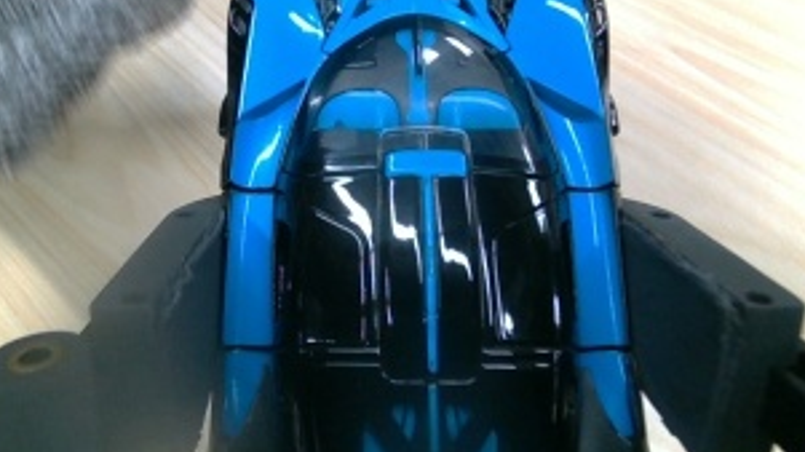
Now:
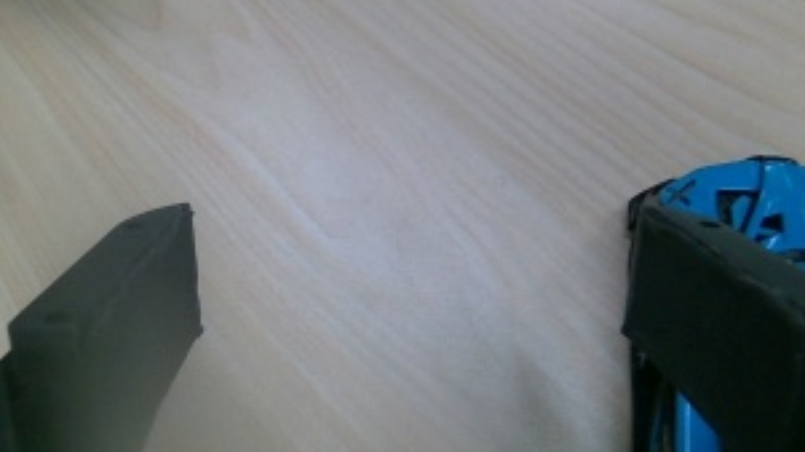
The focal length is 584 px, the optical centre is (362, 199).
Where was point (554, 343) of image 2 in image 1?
out of view
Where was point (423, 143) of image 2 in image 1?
hidden
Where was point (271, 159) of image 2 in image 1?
hidden
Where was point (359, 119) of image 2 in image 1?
hidden
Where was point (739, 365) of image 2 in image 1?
on the gripper
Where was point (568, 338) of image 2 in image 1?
out of view
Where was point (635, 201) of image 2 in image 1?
hidden
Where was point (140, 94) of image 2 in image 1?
[57, 233]
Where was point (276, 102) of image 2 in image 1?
hidden
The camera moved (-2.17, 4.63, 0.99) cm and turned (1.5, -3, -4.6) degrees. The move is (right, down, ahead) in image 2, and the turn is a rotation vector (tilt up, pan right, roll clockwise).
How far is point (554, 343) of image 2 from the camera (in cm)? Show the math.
In image 1: out of view, so can't triangulate
Depth by eye: about 15.1 cm
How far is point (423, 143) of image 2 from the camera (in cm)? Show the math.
In image 1: hidden, so can't triangulate
Depth by eye: about 18.3 cm
